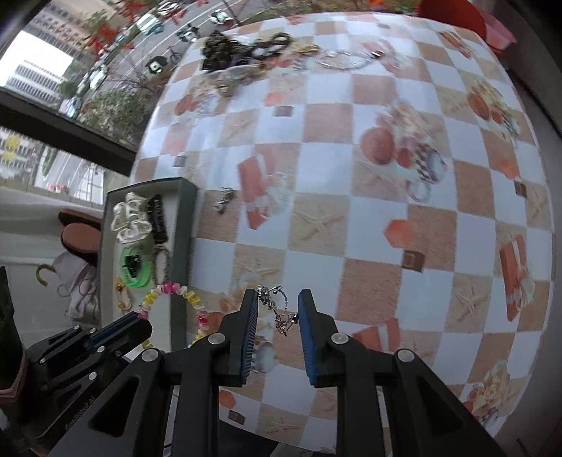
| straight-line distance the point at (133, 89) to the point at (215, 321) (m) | 4.027 |
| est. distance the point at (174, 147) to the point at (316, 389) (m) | 0.416 |
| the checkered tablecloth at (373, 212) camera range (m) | 0.223 |
